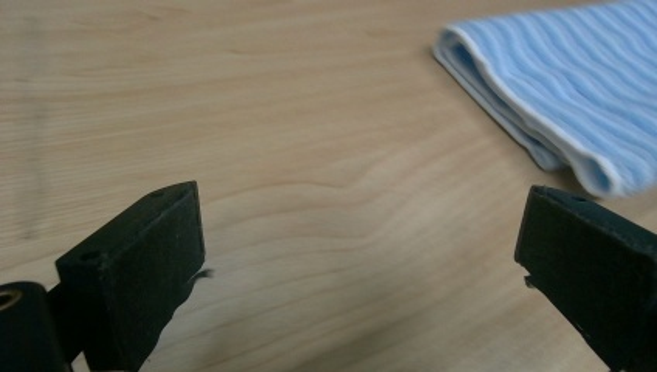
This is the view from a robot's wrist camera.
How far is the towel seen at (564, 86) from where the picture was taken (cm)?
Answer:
Depth: 20.4 centimetres.
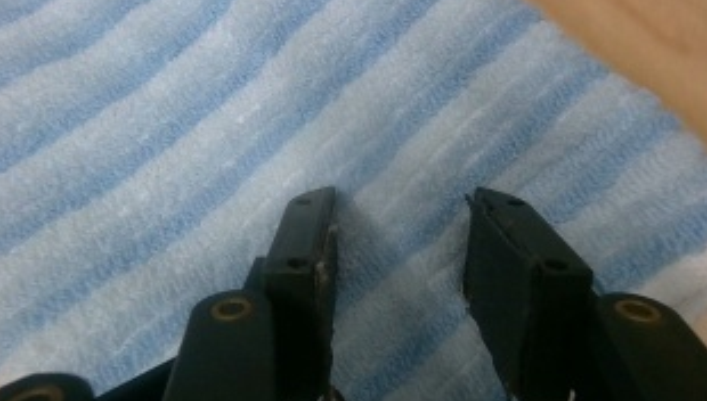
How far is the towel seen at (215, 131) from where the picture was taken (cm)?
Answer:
Depth: 13.0 centimetres.
